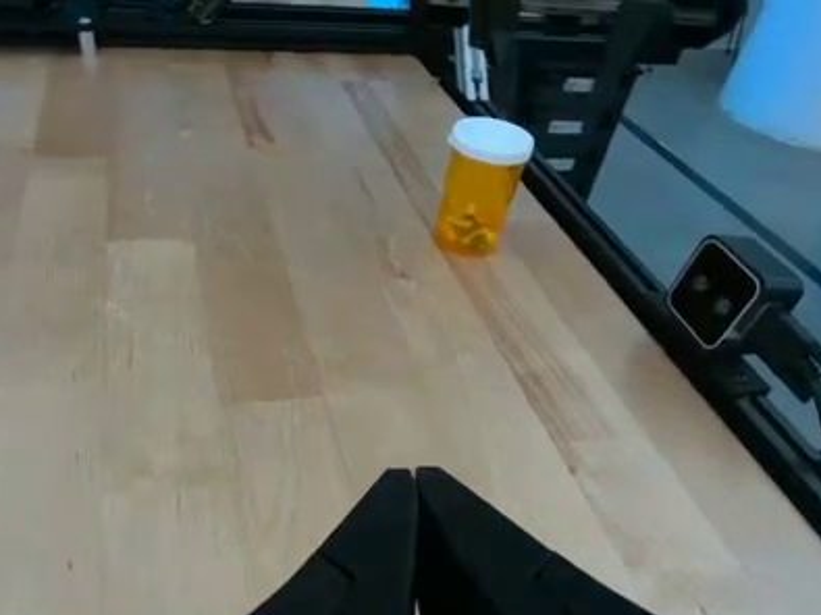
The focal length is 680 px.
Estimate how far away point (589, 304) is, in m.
0.377
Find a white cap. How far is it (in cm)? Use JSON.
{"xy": [487, 138], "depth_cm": 36.4}
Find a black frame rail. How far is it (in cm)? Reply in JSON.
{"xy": [131, 32], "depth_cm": 57.3}
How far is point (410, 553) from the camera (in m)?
0.076
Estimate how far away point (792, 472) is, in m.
0.297
